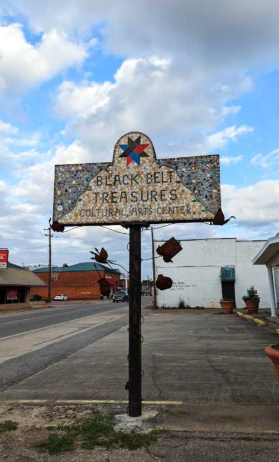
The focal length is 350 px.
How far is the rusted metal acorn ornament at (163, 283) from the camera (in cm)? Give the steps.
Endpoints: (155, 282), (172, 282)
True size ≈ 22.9 cm
Apparent size = 172 - 155 = 17 px
Depth = focal length * true size / apparent size = 350 * 22.9 / 17 = 471.5 cm
